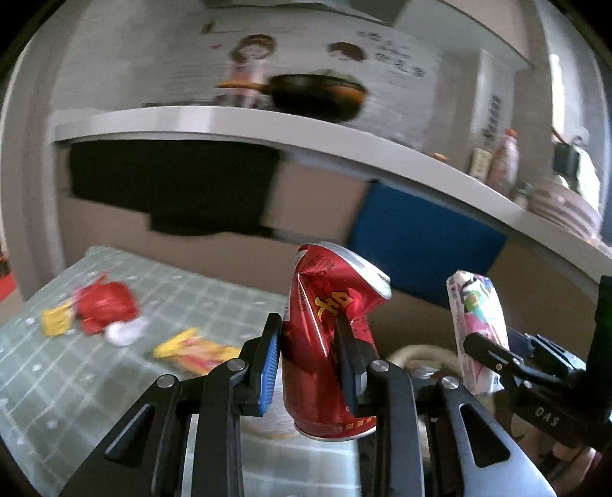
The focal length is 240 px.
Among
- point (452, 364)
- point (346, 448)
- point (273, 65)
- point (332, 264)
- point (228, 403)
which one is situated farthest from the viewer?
point (273, 65)

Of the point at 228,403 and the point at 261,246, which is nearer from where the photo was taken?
the point at 228,403

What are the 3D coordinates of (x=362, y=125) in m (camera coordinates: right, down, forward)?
(0.231, -0.553, 0.849)

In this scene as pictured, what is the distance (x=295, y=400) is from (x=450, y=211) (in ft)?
1.528

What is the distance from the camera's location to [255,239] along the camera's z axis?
18.09 inches

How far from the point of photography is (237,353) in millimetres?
284

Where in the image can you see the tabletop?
(115, 375)

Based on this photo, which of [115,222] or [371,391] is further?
[115,222]

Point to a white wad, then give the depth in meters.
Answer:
[124,333], 0.245 meters

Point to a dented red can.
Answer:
[325,306]

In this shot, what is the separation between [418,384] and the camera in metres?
0.070

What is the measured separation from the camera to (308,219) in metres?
0.441

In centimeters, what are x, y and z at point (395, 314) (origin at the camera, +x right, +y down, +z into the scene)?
(21.1, 13.4, 51.8)

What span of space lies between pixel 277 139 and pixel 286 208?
0.425ft

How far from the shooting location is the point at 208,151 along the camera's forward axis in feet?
1.251

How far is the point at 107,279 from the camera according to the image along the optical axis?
359mm

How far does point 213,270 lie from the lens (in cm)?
49.1

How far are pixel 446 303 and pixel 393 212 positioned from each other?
0.276 m

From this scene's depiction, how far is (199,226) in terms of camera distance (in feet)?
1.458

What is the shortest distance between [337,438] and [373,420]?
0.019 metres

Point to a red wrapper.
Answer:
(105,306)
